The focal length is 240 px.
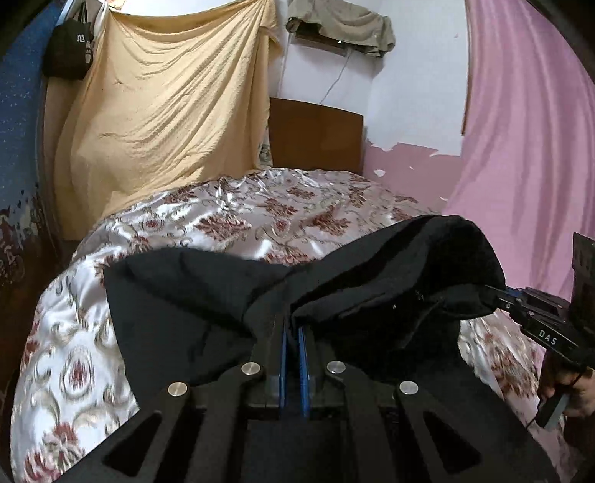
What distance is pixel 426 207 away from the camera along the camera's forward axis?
3.384 feet

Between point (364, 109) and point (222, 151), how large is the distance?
1.159 metres

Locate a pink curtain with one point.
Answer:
(524, 128)

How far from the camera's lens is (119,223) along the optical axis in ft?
1.442

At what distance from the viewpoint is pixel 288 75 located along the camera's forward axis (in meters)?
1.331

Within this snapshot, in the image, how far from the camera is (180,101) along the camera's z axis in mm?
904

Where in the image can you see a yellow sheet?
(168, 109)

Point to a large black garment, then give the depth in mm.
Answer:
(202, 301), 169 mm

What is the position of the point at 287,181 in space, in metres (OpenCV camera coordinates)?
(-0.051, -0.330, 1.268)

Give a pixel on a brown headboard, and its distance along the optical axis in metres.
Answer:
(315, 136), 1.496 metres

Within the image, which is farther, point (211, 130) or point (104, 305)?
point (211, 130)

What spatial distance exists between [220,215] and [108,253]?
0.339 metres

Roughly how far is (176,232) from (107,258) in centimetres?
19.7

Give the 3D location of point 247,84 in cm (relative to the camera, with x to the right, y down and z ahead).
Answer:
(-28.0, -93.0, 113.7)

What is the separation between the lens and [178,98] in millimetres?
898

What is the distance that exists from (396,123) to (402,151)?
8.39 inches

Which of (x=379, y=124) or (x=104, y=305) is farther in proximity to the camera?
(x=379, y=124)

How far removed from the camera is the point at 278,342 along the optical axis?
0.083 meters

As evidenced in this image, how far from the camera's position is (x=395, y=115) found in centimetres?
132.1

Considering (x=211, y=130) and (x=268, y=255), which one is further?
(x=211, y=130)

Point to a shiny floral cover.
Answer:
[256, 209]

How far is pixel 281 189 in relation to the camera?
44.56 inches

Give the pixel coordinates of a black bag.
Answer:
(68, 52)
